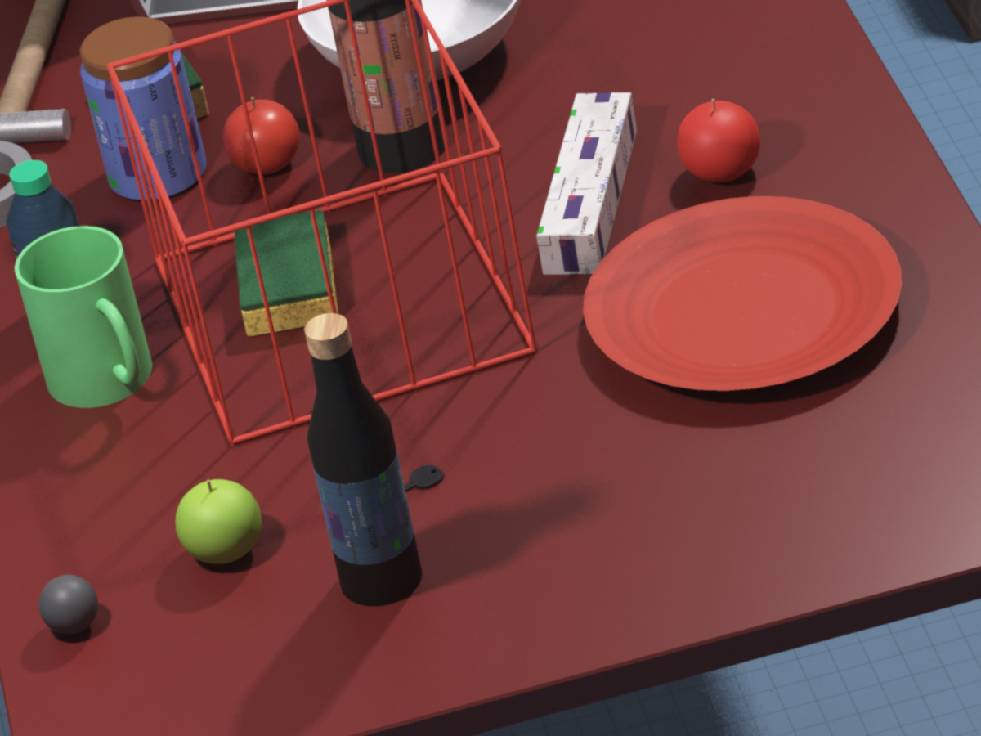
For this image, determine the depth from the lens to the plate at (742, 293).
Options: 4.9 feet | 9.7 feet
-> 9.7 feet
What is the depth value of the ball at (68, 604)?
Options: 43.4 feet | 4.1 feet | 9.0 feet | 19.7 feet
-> 9.0 feet
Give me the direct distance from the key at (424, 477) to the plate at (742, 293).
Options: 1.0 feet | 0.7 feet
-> 1.0 feet
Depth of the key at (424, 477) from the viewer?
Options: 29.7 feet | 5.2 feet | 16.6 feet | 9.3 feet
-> 9.3 feet
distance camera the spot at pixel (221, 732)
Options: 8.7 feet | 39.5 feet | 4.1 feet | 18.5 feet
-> 8.7 feet
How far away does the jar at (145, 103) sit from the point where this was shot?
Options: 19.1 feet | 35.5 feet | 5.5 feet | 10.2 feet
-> 10.2 feet
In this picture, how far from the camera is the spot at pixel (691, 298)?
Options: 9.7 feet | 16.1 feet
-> 9.7 feet
